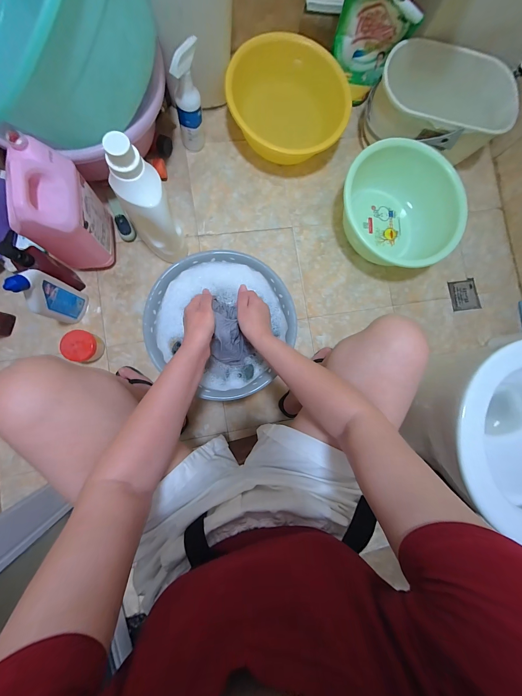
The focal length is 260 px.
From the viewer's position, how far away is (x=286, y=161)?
0.721m

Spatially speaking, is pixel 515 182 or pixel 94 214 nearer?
pixel 94 214

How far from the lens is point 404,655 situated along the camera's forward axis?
0.148 metres

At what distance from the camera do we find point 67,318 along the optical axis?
0.595m

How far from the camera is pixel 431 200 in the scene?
2.356ft

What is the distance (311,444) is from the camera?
41.7cm

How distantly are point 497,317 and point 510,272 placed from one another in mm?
167

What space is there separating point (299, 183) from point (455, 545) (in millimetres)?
857

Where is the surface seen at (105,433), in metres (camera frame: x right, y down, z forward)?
(-0.187, 0.103, 0.311)

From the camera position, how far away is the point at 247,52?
0.603 m

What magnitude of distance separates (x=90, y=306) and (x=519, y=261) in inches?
50.74

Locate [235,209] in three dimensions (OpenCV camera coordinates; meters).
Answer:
(-0.072, -0.390, 0.730)

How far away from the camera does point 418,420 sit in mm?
522

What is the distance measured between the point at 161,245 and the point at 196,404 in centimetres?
40.3

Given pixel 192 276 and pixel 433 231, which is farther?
pixel 433 231

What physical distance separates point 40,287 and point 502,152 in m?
1.274

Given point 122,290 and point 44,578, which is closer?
point 44,578

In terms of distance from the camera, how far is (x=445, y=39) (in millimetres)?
624

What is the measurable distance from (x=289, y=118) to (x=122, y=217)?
0.501 metres

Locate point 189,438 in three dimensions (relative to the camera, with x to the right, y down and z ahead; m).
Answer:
(-0.180, 0.230, 0.654)

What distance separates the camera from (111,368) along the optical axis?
64.4 cm

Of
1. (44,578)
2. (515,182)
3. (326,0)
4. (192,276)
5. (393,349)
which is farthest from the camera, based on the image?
(515,182)

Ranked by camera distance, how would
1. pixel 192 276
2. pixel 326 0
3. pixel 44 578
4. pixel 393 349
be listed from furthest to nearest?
pixel 326 0 > pixel 192 276 > pixel 393 349 > pixel 44 578
